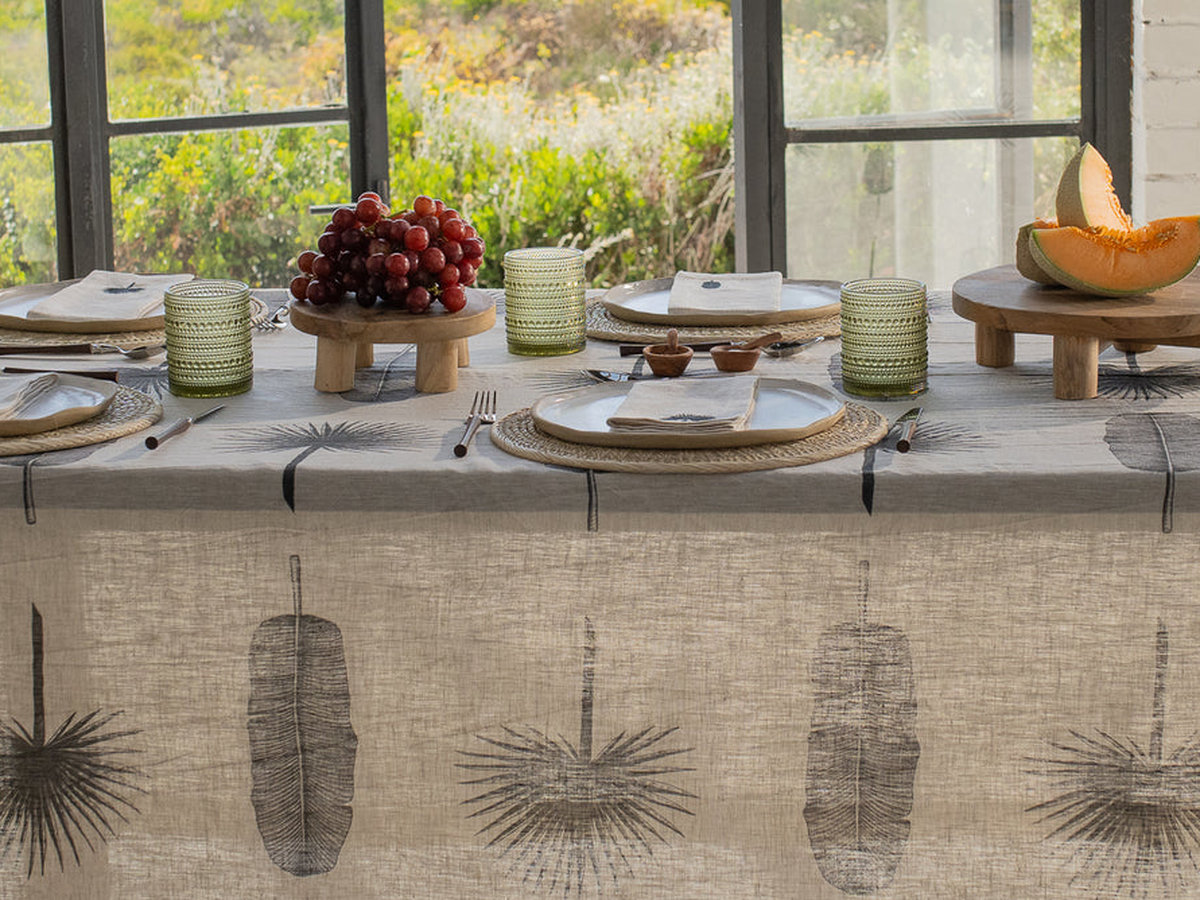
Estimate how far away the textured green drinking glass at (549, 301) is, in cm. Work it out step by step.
Edges: (544, 247), (544, 356)
True size ≈ 10.5 cm
Size in pixels = 356 - 247 = 109 px
Focal length ≈ 1830 px
Depth = focal length × true size / size in pixels = 1830 × 10.5 / 109 = 176.3 cm
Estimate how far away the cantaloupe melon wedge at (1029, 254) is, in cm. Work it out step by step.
Edges: (1040, 219), (1044, 285)
True size ≈ 6.0 cm
Size in pixels = √((1044 - 1040)² + (285 - 219)²) = 66 px
Depth = focal length × true size / size in pixels = 1830 × 6.0 / 66 = 166.4 cm
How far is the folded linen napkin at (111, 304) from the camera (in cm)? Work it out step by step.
Edges: (29, 315), (192, 279)
True size ≈ 17.4 cm
Size in pixels = √((192 - 29)² + (315 - 279)²) = 167 px
Depth = focal length × true size / size in pixels = 1830 × 17.4 / 167 = 190.7 cm
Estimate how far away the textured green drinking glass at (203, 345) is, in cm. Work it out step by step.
Edges: (208, 280), (208, 396)
True size ≈ 10.3 cm
Size in pixels = 396 - 280 = 116 px
Depth = focal length × true size / size in pixels = 1830 × 10.3 / 116 = 162.5 cm
